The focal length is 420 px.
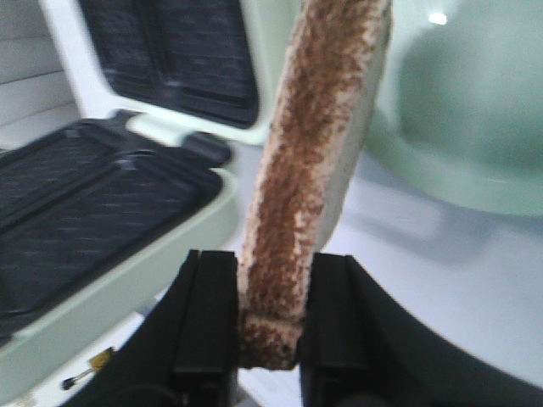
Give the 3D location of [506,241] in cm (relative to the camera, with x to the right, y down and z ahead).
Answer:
(11.5, 2.7, 20.7)

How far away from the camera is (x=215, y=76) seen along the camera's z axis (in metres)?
0.243

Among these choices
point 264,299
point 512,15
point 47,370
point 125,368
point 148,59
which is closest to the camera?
point 125,368

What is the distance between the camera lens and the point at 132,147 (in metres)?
0.312

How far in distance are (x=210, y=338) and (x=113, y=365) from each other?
0.018 m

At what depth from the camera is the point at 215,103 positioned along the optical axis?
256 millimetres

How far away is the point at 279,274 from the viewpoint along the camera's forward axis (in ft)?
0.303

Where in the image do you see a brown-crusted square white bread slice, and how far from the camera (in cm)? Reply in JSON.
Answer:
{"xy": [314, 170], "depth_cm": 8.8}

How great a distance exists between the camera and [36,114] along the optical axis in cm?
135.5

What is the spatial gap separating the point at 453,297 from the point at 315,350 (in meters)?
0.189

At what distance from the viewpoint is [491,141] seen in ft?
0.619

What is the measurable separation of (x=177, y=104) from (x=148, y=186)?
64 mm

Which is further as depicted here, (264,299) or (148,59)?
(148,59)

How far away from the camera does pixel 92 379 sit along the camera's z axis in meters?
0.072

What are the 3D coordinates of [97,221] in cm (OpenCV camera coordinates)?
(-10.2, 2.1, 24.7)

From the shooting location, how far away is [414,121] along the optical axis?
213mm

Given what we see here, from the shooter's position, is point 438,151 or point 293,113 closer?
point 293,113
